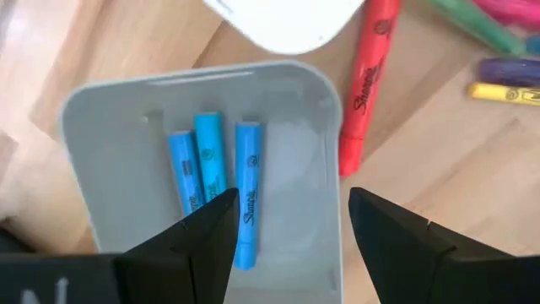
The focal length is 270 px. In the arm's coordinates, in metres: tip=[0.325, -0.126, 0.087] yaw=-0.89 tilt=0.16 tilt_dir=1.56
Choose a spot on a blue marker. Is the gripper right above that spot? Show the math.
Blue marker: pixel (248, 129)
Spot straight below the gripper: (302, 149)
Gap right in the picture ≈ -0.036 m
Gap up in the picture ≈ 0.015 m
Picture right, in the arm's axes = (cos(yaw), sin(yaw)) = (cos(-0.89), sin(-0.89)) = (0.629, -0.777)
Picture up, in the arm's axes = (-sin(yaw), cos(yaw)) = (0.777, 0.629)
Move = gap right * picture right + gap up * picture up = -0.036 * (0.629, -0.777) + 0.015 * (0.777, 0.629) = (-0.011, 0.037) m
Goal = tip + move = (0.325, -0.126) + (-0.011, 0.037) = (0.314, -0.089) m
Distance to move = sqrt((-0.011)^2 + 0.037^2) = 0.039 m
Lined up (within 0.02 m)? 0.039 >= 0.02, so no
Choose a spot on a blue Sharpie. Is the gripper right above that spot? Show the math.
Blue Sharpie: pixel (208, 119)
Spot straight below the gripper: (302, 149)
Gap right in the picture ≈ -0.064 m
Gap up in the picture ≈ 0.022 m
Picture right, in the arm's axes = (cos(yaw), sin(yaw)) = (cos(-0.89), sin(-0.89)) = (0.629, -0.777)
Picture up, in the arm's axes = (-sin(yaw), cos(yaw)) = (0.777, 0.629)
Move = gap right * picture right + gap up * picture up = -0.064 * (0.629, -0.777) + 0.022 * (0.777, 0.629) = (-0.023, 0.064) m
Goal = tip + move = (0.325, -0.126) + (-0.023, 0.064) = (0.302, -0.062) m
Distance to move = sqrt((-0.023)^2 + 0.064^2) = 0.068 m
Lined up (within 0.02 m)? 0.068 >= 0.02, so no
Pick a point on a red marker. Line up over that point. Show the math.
Red marker: pixel (368, 70)
Spot straight below the gripper: (302, 149)
Gap right in the picture ≈ 0.038 m
Gap up in the picture ≈ 0.054 m
Picture right, in the arm's axes = (cos(yaw), sin(yaw)) = (cos(-0.89), sin(-0.89)) = (0.629, -0.777)
Picture up, in the arm's axes = (-sin(yaw), cos(yaw)) = (0.777, 0.629)
Move = gap right * picture right + gap up * picture up = 0.038 * (0.629, -0.777) + 0.054 * (0.777, 0.629) = (0.066, 0.004) m
Goal = tip + move = (0.325, -0.126) + (0.066, 0.004) = (0.391, -0.122) m
Distance to move = sqrt(0.066^2 + 0.004^2) = 0.066 m
Lined up to begin with (within 0.02 m)? 0.066 >= 0.02, so no
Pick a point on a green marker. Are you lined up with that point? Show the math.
Green marker: pixel (488, 33)
Spot straight below the gripper: (302, 149)
Gap right in the picture ≈ 0.103 m
Gap up in the picture ≈ 0.073 m
Picture right, in the arm's axes = (cos(yaw), sin(yaw)) = (cos(-0.89), sin(-0.89)) = (0.629, -0.777)
Picture up, in the arm's axes = (-sin(yaw), cos(yaw)) = (0.777, 0.629)
Move = gap right * picture right + gap up * picture up = 0.103 * (0.629, -0.777) + 0.073 * (0.777, 0.629) = (0.122, -0.034) m
Goal = tip + move = (0.325, -0.126) + (0.122, -0.034) = (0.447, -0.160) m
Distance to move = sqrt(0.122^2 + (-0.034)^2) = 0.127 m
Lined up (within 0.02 m)? 0.127 >= 0.02, so no
